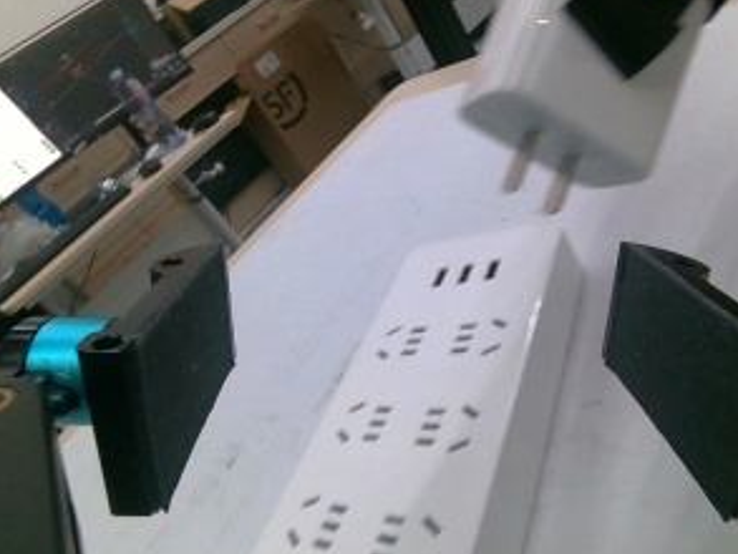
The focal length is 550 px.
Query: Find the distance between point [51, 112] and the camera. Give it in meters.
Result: ~1.51 m
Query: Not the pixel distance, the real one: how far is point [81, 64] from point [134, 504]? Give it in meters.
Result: ~1.76 m
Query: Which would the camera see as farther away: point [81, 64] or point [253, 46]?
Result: point [253, 46]
